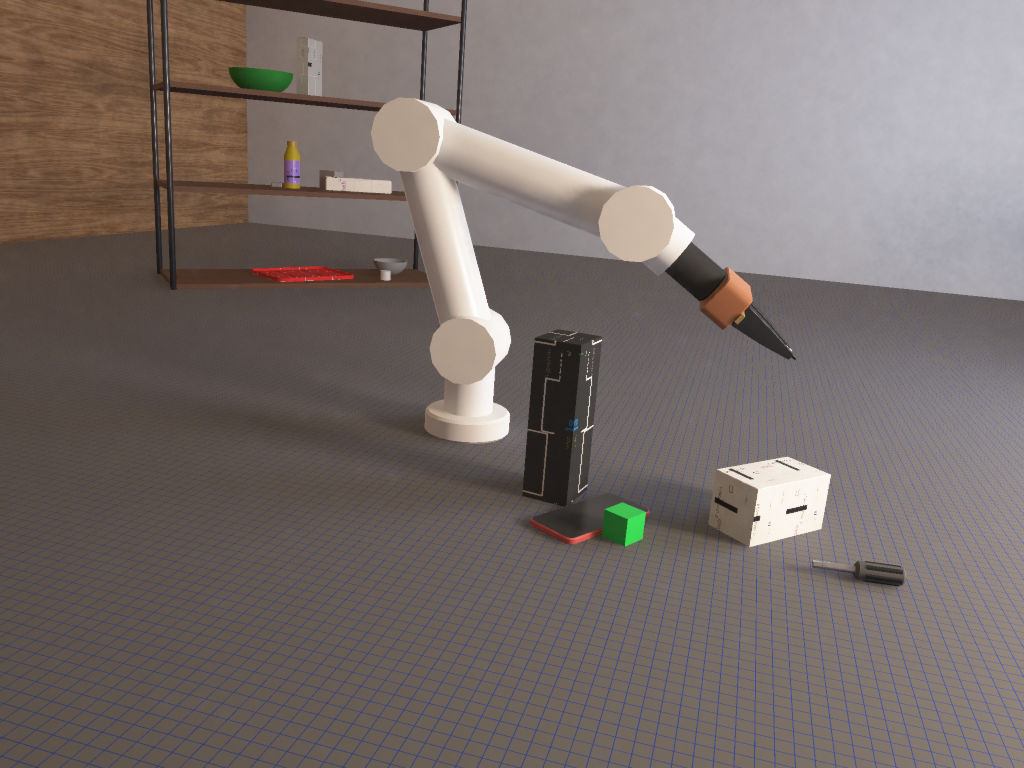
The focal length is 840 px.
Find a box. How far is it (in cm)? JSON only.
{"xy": [561, 416], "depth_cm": 102.9}
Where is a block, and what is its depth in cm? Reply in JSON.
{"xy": [623, 524], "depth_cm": 95.2}
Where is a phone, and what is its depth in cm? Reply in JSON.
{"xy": [579, 518], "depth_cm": 100.2}
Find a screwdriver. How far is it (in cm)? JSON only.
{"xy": [868, 571], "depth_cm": 90.4}
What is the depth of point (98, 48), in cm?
327.2
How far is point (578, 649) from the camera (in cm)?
74.6
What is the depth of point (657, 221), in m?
1.113
